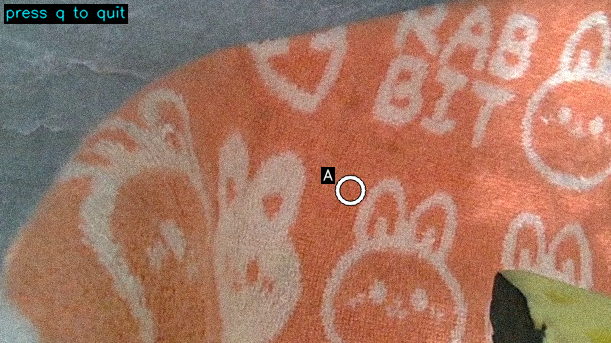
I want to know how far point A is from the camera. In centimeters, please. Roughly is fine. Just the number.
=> 17
